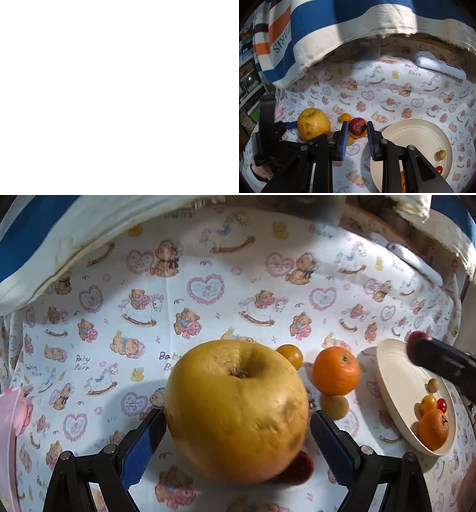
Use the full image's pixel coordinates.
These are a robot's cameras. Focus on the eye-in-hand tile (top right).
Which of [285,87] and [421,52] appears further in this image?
[285,87]

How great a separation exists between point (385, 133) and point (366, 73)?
13.9cm

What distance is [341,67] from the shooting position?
0.215 meters

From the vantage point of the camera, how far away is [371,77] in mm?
197

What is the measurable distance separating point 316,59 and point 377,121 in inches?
8.14

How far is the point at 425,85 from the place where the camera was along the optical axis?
15.7cm

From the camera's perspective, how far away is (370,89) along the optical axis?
0.724 feet

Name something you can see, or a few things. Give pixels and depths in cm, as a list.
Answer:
- cream plate (409, 131): 18.6 cm
- striped cloth (328, 29): 11.0 cm
- dark red strawberry (357, 126): 11.6 cm

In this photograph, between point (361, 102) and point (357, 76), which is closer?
point (357, 76)

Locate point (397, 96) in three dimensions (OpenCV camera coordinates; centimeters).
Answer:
(9.7, -0.9, 20.4)

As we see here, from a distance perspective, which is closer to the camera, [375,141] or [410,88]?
[375,141]

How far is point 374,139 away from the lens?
81mm

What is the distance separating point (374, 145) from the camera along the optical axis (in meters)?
0.072

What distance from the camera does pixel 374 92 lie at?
22.2 cm

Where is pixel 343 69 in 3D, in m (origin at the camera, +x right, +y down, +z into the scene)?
(-0.035, -0.076, 0.213)

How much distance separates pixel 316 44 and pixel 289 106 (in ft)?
1.360

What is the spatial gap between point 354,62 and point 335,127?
0.177 m

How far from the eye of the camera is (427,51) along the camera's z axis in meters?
0.193
